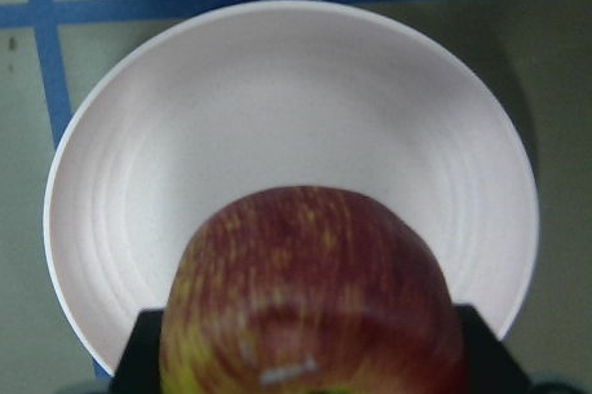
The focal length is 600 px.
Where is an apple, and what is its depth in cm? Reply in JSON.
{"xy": [312, 318], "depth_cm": 11.7}
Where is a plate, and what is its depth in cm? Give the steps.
Position in the image: (248, 98)
Endpoints: (46, 200), (526, 155)
Span in pixels = sqrt((526 - 46)^2 + (200 - 155)^2) = 482 px
Actual span ≈ 18.9 cm
Depth = focal length * actual span / span in pixels = 600 * 18.9 / 482 = 23.5 cm
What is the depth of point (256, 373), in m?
0.12
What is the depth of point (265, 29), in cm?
22.8
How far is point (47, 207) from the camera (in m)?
0.24
